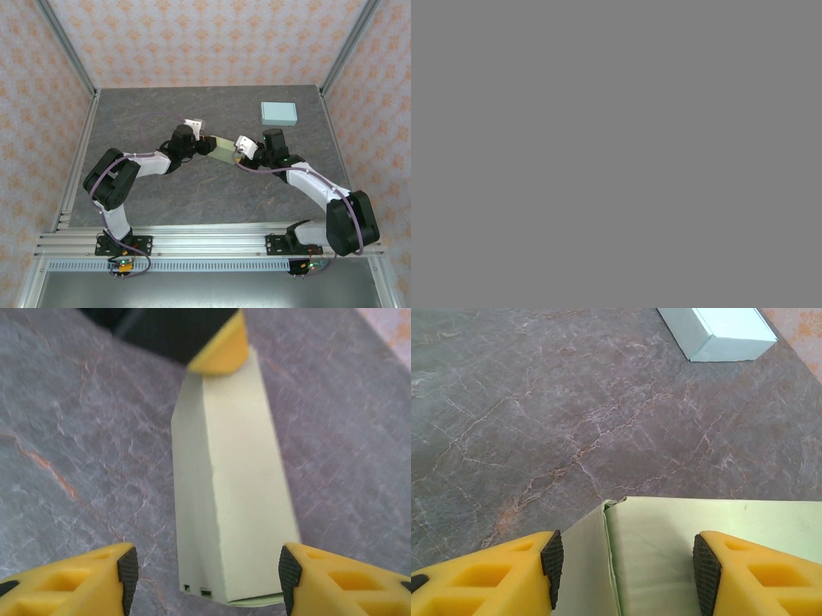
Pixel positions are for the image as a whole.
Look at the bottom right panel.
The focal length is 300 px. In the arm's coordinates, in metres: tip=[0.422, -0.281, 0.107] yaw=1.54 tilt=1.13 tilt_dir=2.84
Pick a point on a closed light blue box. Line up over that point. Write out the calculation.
Closed light blue box: pixel (718, 319)
Going straight down, the gripper lands at: (627, 545)
Offset right in the image ≈ 0.147 m
Offset up in the image ≈ 0.284 m
Image right, in the arm's axes = (cos(yaw), sin(yaw)) = (cos(1.54), sin(1.54)) = (0.031, 1.000)
Image up, in the arm's axes = (-sin(yaw), cos(yaw)) = (-1.000, 0.031)
Move = offset right × image right + offset up × image up = 0.147 × (0.031, 1.000) + 0.284 × (-1.000, 0.031) = (-0.279, 0.156) m
New position = tip + move = (0.422, -0.281) + (-0.279, 0.156) = (0.143, -0.125) m
Distance to move = √((-0.279)² + 0.156²) = 0.320 m
Lined up already (within 0.02 m)? 0.320 ≥ 0.02, so no
